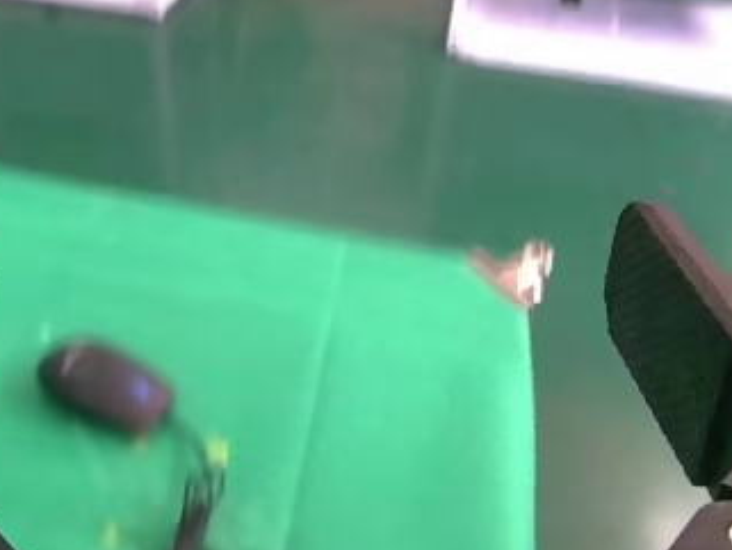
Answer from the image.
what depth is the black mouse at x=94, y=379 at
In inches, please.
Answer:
26.3 in
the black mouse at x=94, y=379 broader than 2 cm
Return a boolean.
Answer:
True
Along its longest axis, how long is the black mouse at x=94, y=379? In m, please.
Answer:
0.093 m
